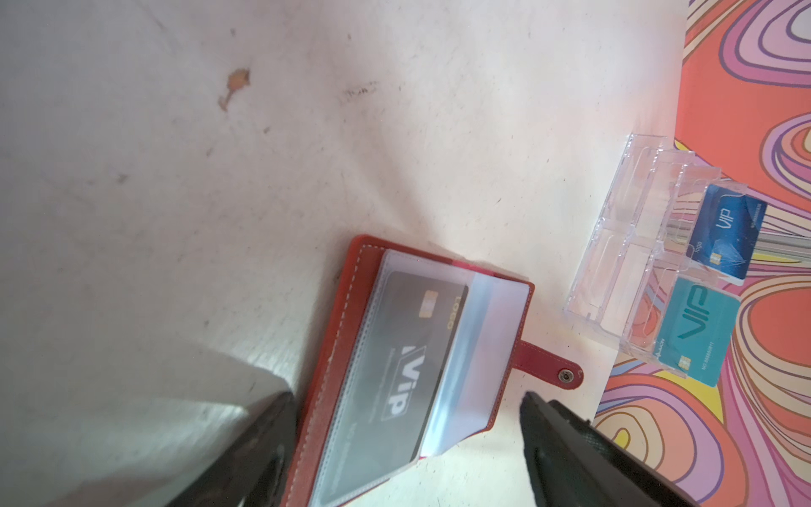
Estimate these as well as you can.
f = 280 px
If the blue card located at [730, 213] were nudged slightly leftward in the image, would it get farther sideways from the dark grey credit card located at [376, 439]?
no
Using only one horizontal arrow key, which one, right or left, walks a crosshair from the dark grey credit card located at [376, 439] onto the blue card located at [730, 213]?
right
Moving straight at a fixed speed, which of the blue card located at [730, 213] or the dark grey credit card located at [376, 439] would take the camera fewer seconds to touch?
the dark grey credit card
